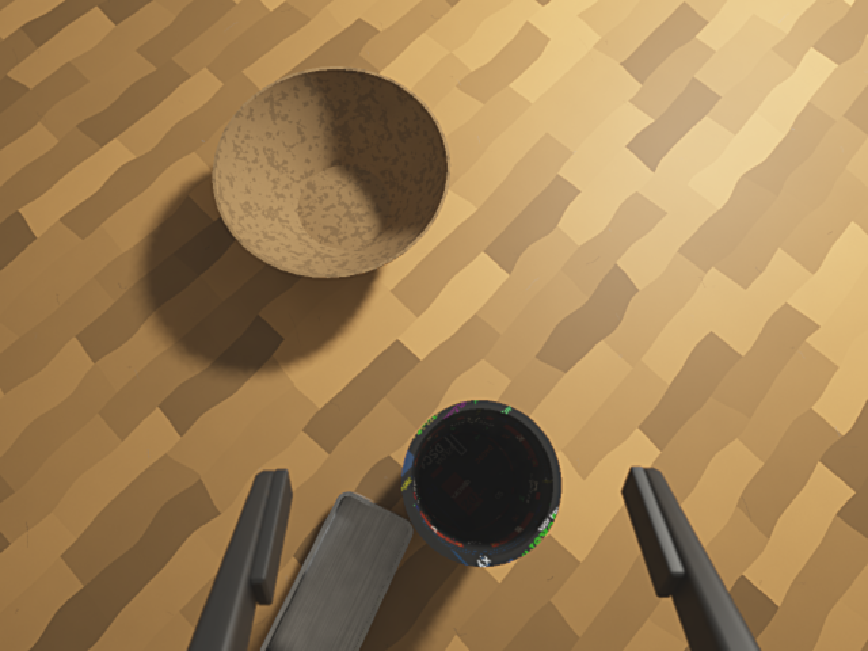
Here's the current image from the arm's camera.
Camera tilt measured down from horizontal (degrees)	75
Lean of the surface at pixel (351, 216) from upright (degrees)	90
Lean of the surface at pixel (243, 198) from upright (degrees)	35
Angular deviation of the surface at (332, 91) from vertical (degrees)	30
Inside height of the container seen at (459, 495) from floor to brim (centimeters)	7.7
